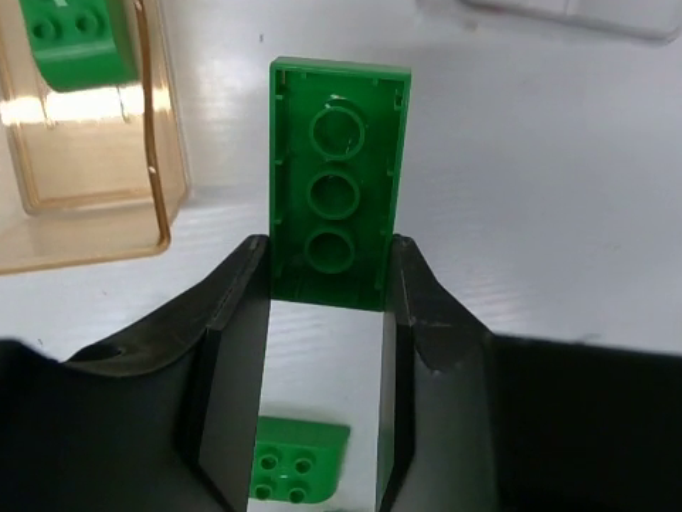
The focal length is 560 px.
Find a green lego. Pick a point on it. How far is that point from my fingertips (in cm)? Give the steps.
Where the fingertips would meet: at (313, 253), depth ≈ 14.9 cm
Green lego: at (338, 114), depth ≈ 13.8 cm
Ahead = object depth − fingertip depth = 13.8 − 14.9 = -1.1 cm
Right of the fingertips ≈ 0.7 cm
Down from the fingertips ≈ -3.6 cm
Straight-line distance = √(ahead² + right² + down²) = √((-1.1)² + 0.7² + (-3.6)²) = 3.8 cm
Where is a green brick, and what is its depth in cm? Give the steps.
Location: (73, 7)
Edges: (27, 33), (124, 14)
Size in the image = √((124 − 27)² + (33 − 14)²) = 99 px
Physical size ≈ 3.5 cm
Depth = focal length × physical size ÷ size in the image = 560 × 3.5 ÷ 99 = 19.8 cm
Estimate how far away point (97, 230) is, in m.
0.222
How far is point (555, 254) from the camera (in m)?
0.268
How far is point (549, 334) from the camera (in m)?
0.276
